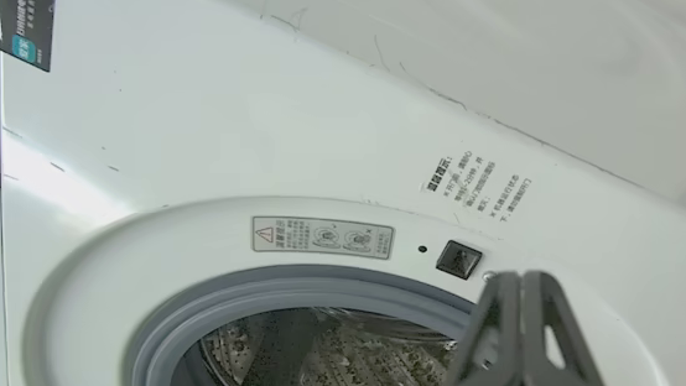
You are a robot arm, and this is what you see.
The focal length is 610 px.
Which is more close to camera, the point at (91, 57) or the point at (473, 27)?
the point at (91, 57)
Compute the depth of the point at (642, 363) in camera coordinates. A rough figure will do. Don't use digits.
thirty-seven centimetres
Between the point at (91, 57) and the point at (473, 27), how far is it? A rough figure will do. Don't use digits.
twenty centimetres
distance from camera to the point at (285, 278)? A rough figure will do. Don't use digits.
forty centimetres
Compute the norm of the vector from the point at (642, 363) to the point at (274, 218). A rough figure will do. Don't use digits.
twenty-five centimetres
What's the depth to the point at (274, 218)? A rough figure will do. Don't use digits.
thirty-seven centimetres
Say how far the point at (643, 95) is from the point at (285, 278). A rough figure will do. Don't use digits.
twenty-seven centimetres
